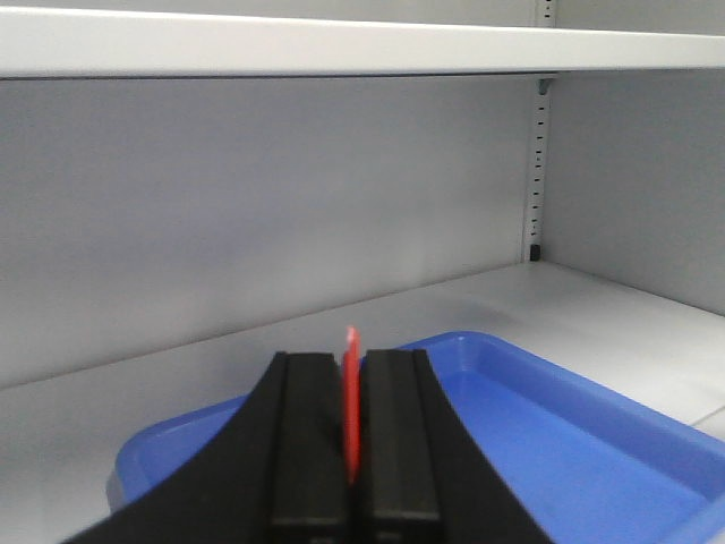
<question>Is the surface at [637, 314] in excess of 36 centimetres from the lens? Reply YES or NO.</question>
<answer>YES</answer>
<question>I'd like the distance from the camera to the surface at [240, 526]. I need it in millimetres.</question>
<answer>Its depth is about 68 millimetres.</answer>
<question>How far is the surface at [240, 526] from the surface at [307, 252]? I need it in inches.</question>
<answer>Straight line: 23.0 inches.</answer>
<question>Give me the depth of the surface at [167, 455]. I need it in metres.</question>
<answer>0.384 metres or so.</answer>
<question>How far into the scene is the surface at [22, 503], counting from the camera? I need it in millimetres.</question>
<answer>I'd estimate 370 millimetres.</answer>
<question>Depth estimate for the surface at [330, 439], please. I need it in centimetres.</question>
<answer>I'd estimate 9.3 centimetres.</answer>
